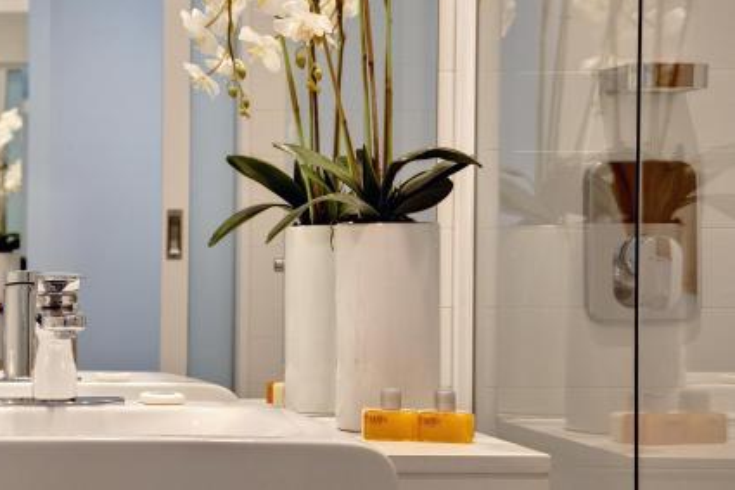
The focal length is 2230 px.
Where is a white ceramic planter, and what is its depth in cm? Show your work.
Pixel: (386, 315)
Opposite edges: (358, 430), (393, 224)
Apparent size = sqrt((393 - 358)**2 + (430 - 224)**2) = 209 px
Physical size ~ 21.8 cm
Depth = focal length * physical size / apparent size = 2230 * 21.8 / 209 = 232.6 cm
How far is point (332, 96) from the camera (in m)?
2.707
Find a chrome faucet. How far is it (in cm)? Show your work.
Pixel: (42, 331)
Opposite edges: (37, 272), (49, 399)
Apparent size = sqrt((49 - 37)**2 + (399 - 272)**2) = 128 px
Physical size ~ 14.2 cm
Depth = focal length * physical size / apparent size = 2230 * 14.2 / 128 = 247.4 cm
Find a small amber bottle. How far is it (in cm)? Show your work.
Pixel: (389, 419)
Opposite edges: (364, 419), (415, 419)
Apparent size = 415 - 364 = 51 px
Physical size ~ 5.2 cm
Depth = focal length * physical size / apparent size = 2230 * 5.2 / 51 = 227.4 cm
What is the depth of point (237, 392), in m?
2.789
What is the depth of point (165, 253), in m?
2.820
